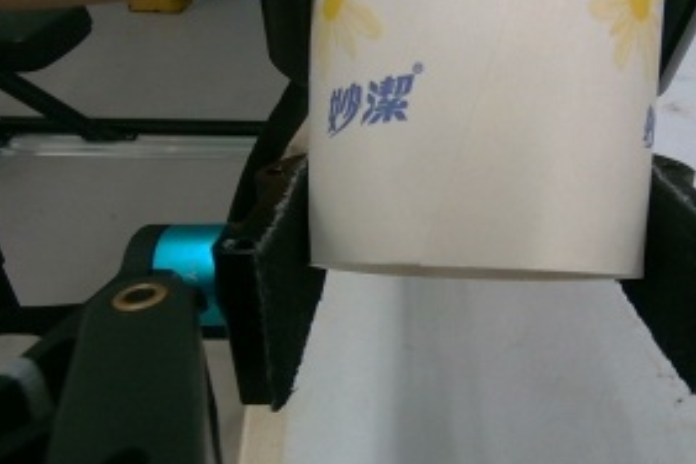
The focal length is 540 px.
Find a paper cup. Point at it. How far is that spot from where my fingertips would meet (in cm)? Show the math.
Where the fingertips would meet: at (468, 252), depth ≈ 11.2 cm
Paper cup: at (487, 40), depth ≈ 7.3 cm
Forward = object depth - fingertip depth = 7.3 - 11.2 = -3.9 cm
Right of the fingertips ≈ -0.1 cm
Down from the fingertips ≈ -3.1 cm
Total distance = √(forward² + right² + down²) = √((-3.9)² + (-0.1)² + (-3.1)²) = 5.0 cm
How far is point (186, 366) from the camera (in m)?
0.060
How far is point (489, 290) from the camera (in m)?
0.237
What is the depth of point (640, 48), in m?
0.081
